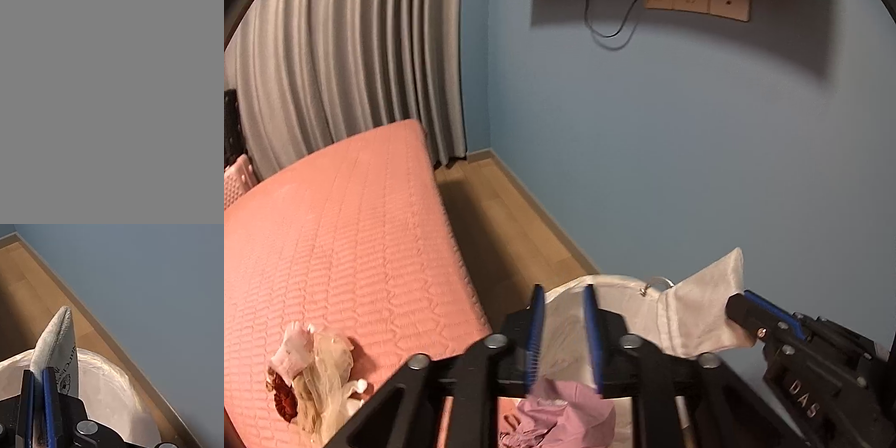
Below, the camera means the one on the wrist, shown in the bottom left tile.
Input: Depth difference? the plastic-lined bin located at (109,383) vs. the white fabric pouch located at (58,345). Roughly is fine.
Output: 177 mm
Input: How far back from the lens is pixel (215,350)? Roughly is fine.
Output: 502 mm
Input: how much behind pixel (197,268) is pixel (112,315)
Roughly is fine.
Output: 431 mm
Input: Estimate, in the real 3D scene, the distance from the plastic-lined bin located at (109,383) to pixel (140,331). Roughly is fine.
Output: 459 mm
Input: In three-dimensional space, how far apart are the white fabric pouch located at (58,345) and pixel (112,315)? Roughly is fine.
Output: 751 mm
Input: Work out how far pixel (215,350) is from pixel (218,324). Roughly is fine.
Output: 62 mm
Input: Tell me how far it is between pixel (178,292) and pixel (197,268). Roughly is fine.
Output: 88 mm
